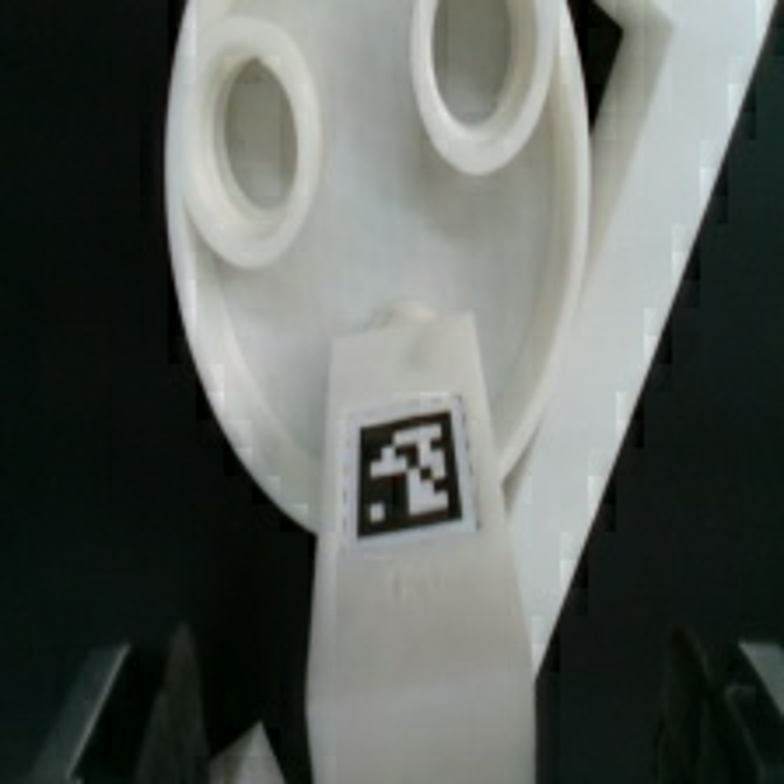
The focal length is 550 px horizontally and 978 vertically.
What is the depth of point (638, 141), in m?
0.134
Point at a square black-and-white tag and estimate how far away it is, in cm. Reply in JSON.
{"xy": [407, 474], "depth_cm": 11.1}
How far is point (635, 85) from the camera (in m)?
0.141
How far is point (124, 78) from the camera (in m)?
0.157
